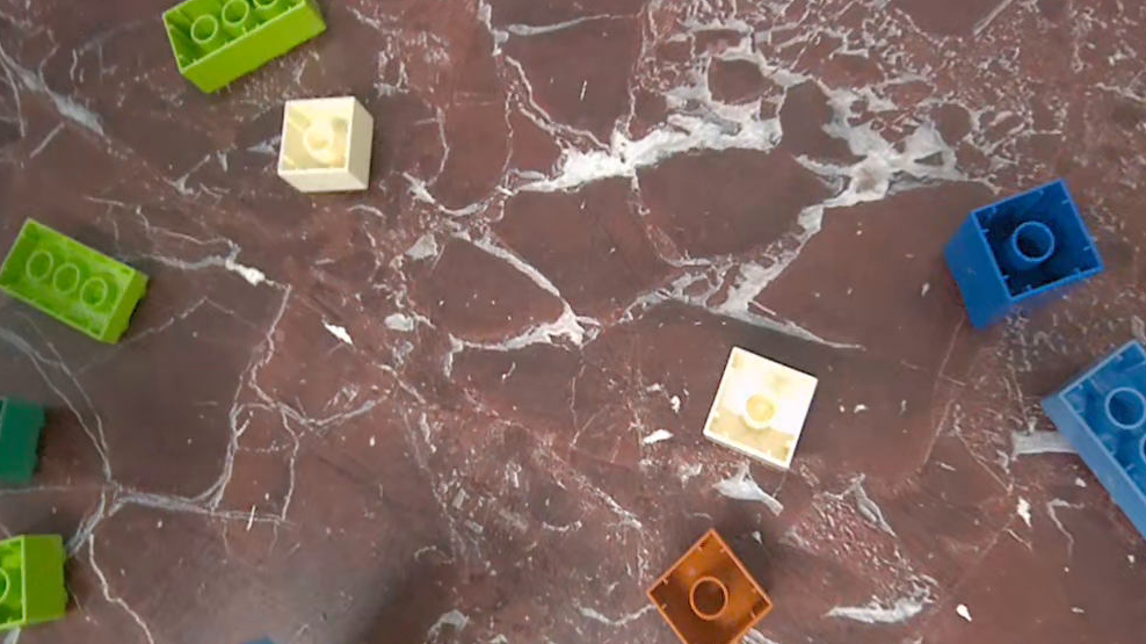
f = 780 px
Do you know how wide the small cream brick near 327,124 is, in cm? Return JSON.
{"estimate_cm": 3.9}
